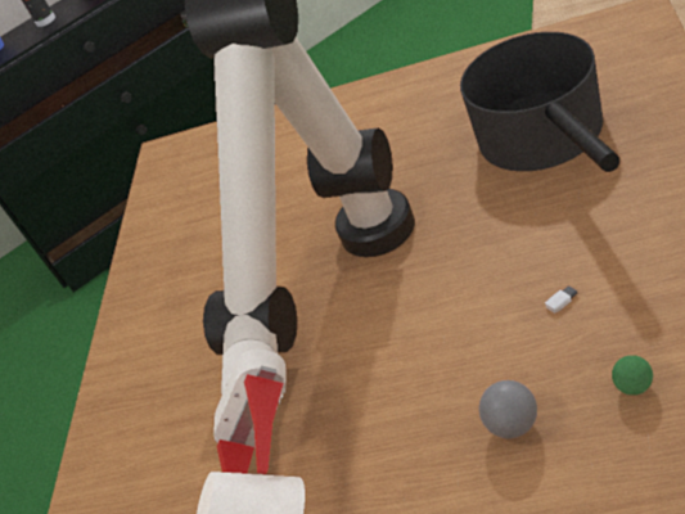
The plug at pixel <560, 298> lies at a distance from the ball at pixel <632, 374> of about 0.153 meters.
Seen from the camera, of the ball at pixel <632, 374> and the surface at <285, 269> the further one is the surface at <285, 269>.
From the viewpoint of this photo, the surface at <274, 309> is 1.040 meters away.
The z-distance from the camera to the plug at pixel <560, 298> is 1.019 meters.
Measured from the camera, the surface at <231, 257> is 1.009 meters away.
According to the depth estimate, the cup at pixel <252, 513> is 0.801 meters from the camera.
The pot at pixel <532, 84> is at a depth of 1.299 meters.
